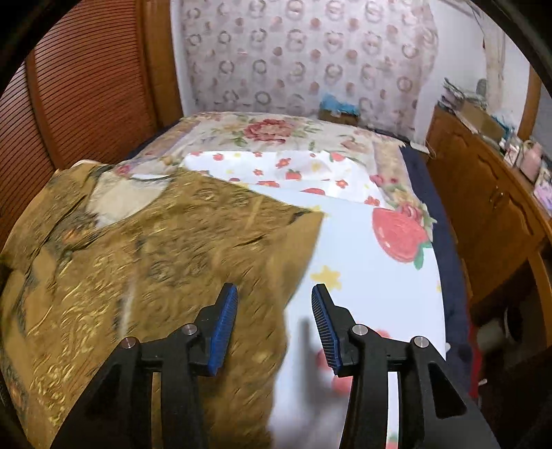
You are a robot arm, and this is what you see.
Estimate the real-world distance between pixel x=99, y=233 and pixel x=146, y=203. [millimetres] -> 66
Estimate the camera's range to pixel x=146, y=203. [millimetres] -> 204
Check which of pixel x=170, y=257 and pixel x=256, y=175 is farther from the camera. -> pixel x=256, y=175
